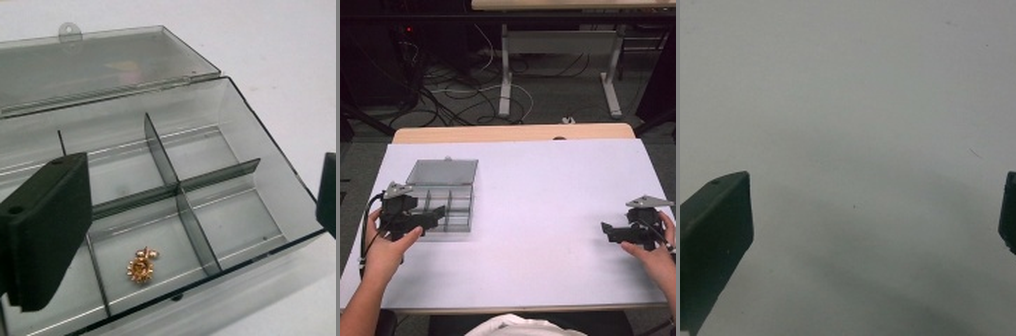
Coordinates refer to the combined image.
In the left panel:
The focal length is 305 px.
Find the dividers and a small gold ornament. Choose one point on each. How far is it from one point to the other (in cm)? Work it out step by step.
Dividers: at (196, 231), depth ≈ 17.7 cm
Small gold ornament: at (142, 265), depth ≈ 17.6 cm
Difference across the image ≈ 3.7 cm
Depth difference = 17.7 - 17.6 = 0.1 cm
Total distance = √(difference across the image² + depth difference²) = √(3.7² + 0.1²) = 3.7 cm
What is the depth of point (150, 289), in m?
0.171
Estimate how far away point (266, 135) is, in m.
0.191
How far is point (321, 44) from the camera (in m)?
0.346
